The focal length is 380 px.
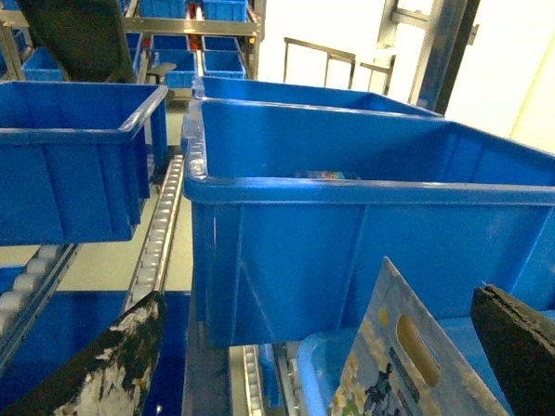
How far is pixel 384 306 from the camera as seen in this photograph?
0.248 m

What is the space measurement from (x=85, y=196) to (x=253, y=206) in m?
0.346

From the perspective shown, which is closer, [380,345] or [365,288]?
[380,345]

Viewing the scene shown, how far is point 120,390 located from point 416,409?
188 mm

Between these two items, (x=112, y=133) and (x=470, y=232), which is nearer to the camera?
(x=470, y=232)

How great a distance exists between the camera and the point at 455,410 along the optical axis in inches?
6.86

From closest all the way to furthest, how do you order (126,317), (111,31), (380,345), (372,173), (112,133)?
(126,317), (380,345), (112,133), (372,173), (111,31)

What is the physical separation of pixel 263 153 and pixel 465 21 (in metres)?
0.486

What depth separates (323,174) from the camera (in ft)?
2.143

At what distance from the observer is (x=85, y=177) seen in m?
0.511

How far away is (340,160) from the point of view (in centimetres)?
65.3

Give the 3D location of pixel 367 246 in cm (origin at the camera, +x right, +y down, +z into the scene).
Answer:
(7.7, 3.3, 31.7)

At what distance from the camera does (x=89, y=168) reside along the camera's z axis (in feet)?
1.661

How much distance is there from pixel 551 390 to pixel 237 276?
0.248 meters

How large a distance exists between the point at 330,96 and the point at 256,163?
40.8 centimetres

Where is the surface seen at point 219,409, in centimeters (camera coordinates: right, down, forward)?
(-4.6, 16.2, 29.8)

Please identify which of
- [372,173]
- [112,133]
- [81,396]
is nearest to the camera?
[81,396]

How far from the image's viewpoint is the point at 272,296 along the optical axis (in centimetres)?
32.6

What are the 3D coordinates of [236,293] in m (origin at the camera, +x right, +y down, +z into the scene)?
(-0.034, 0.072, 0.312)

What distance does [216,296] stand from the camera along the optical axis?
314 mm

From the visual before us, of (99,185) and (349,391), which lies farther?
(99,185)

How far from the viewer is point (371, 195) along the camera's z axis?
0.951 feet

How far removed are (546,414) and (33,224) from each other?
603 mm
